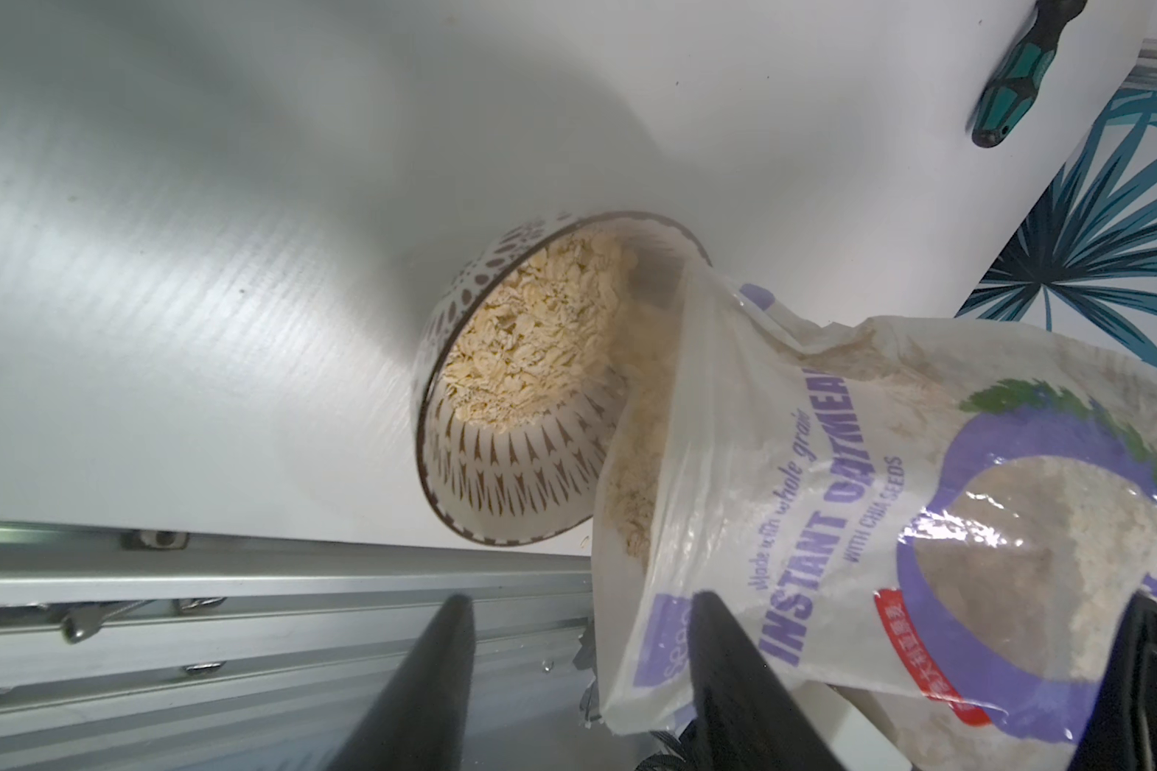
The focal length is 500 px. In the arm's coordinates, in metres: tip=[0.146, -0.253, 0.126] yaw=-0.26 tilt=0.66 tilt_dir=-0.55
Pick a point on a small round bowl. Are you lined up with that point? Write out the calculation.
Small round bowl: pixel (509, 483)
Where the gripper would land, going straight down: (381, 323)
Gap right in the image ≈ 0.021 m
Gap up in the image ≈ -0.056 m
Image right, in the arm's axes = (cos(yaw), sin(yaw)) = (cos(-0.26), sin(-0.26)) = (0.966, -0.257)
Image up, in the arm's axes = (-sin(yaw), cos(yaw)) = (0.257, 0.966)
Move = gap right × image right + gap up × image up = 0.021 × (0.966, -0.257) + (-0.056) × (0.257, 0.966) = (0.006, -0.059) m
New position = tip + move = (0.146, -0.253) + (0.006, -0.059) = (0.152, -0.312) m
Length of the move = √(0.006² + (-0.059)²) = 0.059 m
Lined up (within 0.02 m)? 0.059 ≥ 0.02, so no
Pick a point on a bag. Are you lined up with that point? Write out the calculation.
Bag: pixel (927, 489)
Where the gripper would land, going straight down: (381, 323)
Gap right in the image ≈ 0.092 m
Gap up in the image ≈ -0.011 m
Image right, in the arm's axes = (cos(yaw), sin(yaw)) = (cos(-0.26), sin(-0.26)) = (0.966, -0.257)
Image up, in the arm's axes = (-sin(yaw), cos(yaw)) = (0.257, 0.966)
Move = gap right × image right + gap up × image up = 0.092 × (0.966, -0.257) + (-0.011) × (0.257, 0.966) = (0.086, -0.034) m
New position = tip + move = (0.146, -0.253) + (0.086, -0.034) = (0.232, -0.287) m
Length of the move = √(0.086² + (-0.034)²) = 0.092 m
Lined up (within 0.02 m)? 0.092 ≥ 0.02, so no
